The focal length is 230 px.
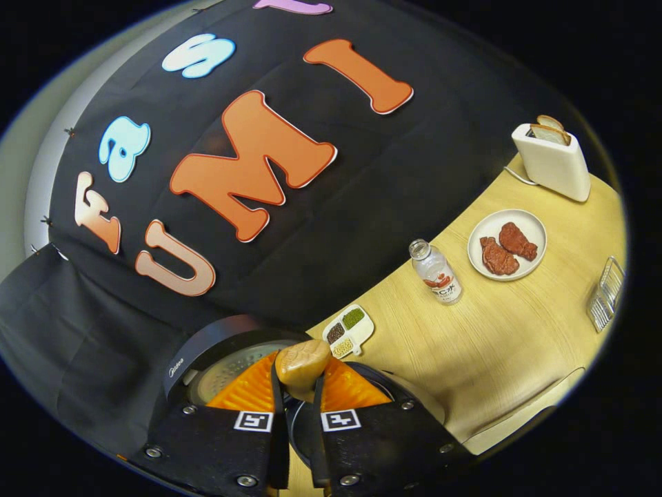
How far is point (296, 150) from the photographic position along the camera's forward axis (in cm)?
47.4

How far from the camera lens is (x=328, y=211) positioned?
1.867 feet

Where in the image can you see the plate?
(529, 226)

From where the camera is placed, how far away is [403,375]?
1.227 ft

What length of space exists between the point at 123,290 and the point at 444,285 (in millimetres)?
1130

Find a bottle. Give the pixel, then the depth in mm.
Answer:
[436, 271], 372 mm

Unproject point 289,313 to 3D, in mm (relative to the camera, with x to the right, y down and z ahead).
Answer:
(-145, 264, 754)

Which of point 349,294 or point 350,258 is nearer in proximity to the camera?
point 350,258

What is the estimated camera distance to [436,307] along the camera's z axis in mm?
455

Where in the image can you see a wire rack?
[606,293]

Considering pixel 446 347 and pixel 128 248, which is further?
pixel 128 248

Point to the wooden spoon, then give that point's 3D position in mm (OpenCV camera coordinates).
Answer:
(303, 364), at (-12, 69, 101)

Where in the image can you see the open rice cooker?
[236, 369]

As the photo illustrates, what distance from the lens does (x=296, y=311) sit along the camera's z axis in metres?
0.752

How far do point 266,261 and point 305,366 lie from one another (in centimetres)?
55.8

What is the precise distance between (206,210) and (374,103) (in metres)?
0.546

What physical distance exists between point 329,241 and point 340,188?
0.551 ft

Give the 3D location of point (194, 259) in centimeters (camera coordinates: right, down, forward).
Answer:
(-42.2, 4.0, 59.5)

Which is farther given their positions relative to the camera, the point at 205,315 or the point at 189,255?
the point at 205,315

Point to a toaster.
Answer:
[551,160]

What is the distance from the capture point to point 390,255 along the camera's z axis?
662 millimetres

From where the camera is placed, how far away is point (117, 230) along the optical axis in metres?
0.493

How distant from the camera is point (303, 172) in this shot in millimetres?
505
